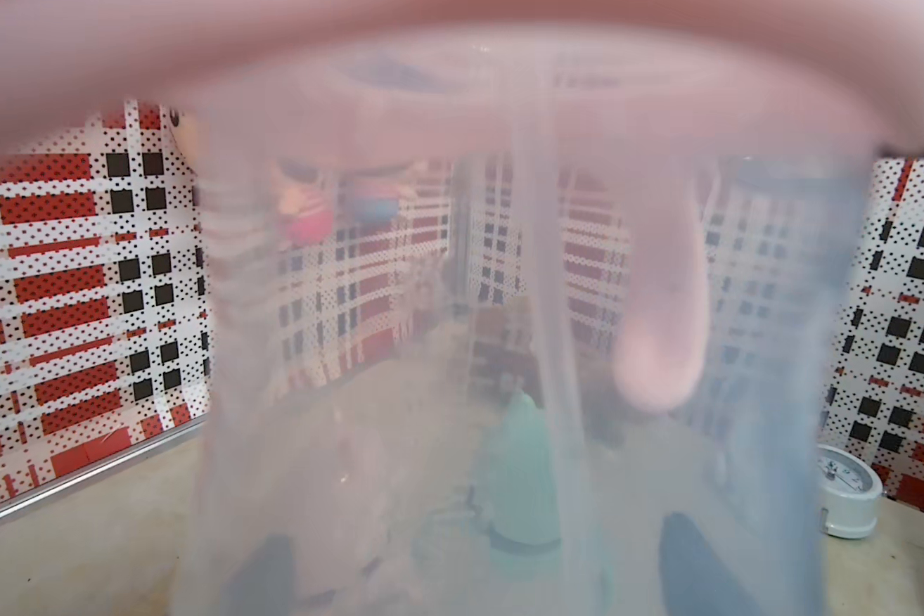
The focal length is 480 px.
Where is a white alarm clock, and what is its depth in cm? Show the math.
Position in the image: (854, 491)
Edge pixels: (850, 454), (850, 538)
Span in the image = 538 - 454 = 84 px
Real span ≈ 8.0 cm
Distance from the camera = focal length · real span / span in the image = 480 · 8.0 / 84 = 45.7 cm
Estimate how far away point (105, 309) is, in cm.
48.6
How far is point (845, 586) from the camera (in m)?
0.408
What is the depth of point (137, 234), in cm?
49.0
